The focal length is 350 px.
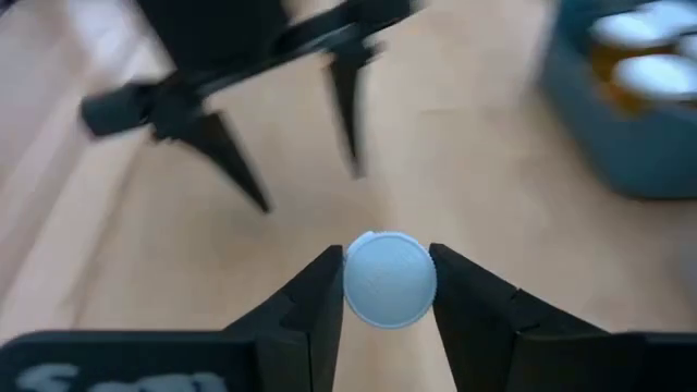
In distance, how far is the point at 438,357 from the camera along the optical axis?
18.6 cm

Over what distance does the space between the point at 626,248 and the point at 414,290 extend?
21.1 cm

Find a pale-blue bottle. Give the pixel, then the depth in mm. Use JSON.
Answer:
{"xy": [389, 279], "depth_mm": 97}

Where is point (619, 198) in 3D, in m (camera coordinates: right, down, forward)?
(0.197, 0.000, 0.256)

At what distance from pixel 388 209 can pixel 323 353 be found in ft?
0.588

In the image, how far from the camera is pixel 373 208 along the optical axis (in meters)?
0.248

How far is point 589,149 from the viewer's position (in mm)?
278

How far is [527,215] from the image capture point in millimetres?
246

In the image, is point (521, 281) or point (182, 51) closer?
point (182, 51)

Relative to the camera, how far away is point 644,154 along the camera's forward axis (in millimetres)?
227

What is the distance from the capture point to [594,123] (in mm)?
267

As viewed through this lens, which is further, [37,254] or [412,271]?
[37,254]

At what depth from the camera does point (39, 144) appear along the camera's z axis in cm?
28.4

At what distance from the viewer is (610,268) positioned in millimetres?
220

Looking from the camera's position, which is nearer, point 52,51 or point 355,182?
point 355,182

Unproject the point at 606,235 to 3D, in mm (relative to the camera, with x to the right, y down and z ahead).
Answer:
(172, 25, 235)

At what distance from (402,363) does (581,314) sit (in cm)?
10.9

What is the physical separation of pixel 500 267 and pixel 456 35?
0.298 metres
